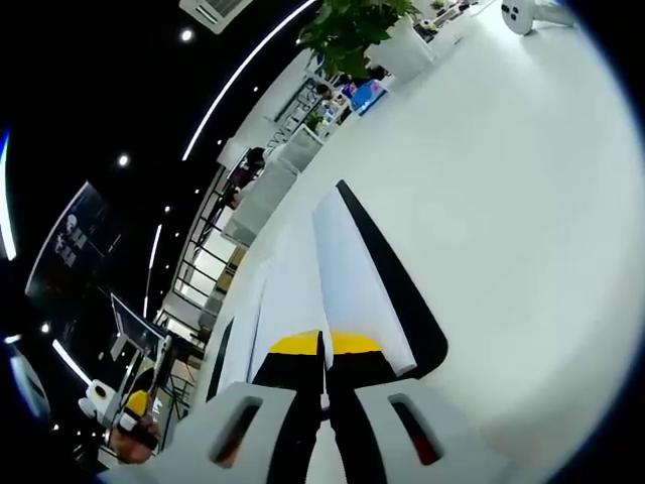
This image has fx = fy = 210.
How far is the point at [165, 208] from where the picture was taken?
About 350.7cm from the camera.

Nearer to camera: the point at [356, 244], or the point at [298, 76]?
Looks like the point at [356, 244].

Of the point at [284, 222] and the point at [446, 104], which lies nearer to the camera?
That's the point at [446, 104].

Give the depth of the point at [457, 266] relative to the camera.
It's about 8.6cm away.

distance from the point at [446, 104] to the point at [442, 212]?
Just about 15.9cm.

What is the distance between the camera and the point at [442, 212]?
11.3cm.

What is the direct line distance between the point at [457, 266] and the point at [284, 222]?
The distance is about 54.5cm.

